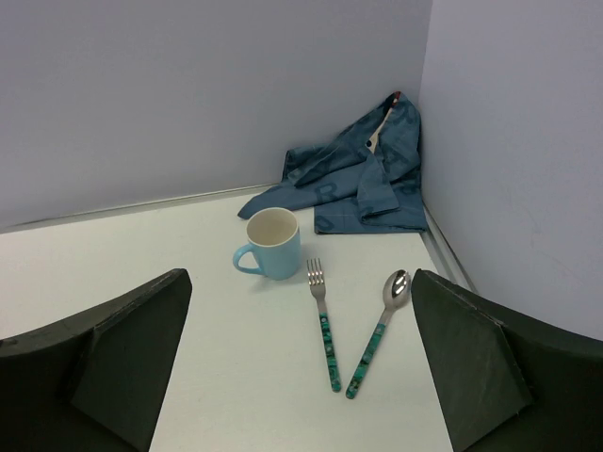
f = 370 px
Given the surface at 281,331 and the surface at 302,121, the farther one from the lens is the surface at 302,121.
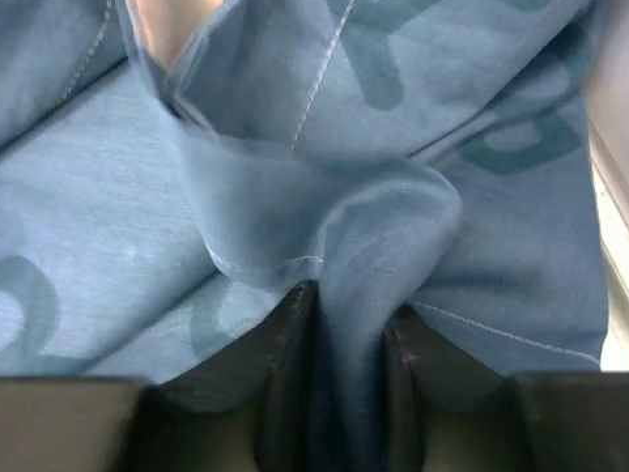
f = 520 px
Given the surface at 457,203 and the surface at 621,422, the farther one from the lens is the surface at 457,203.
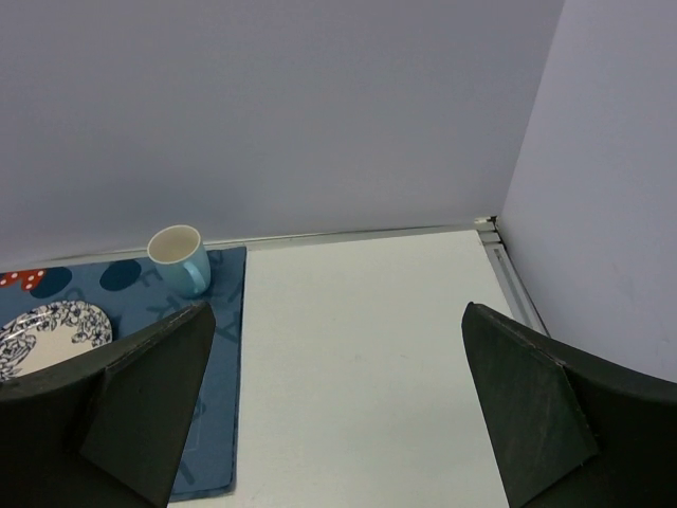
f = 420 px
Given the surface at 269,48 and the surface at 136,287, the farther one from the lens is the surface at 136,287.
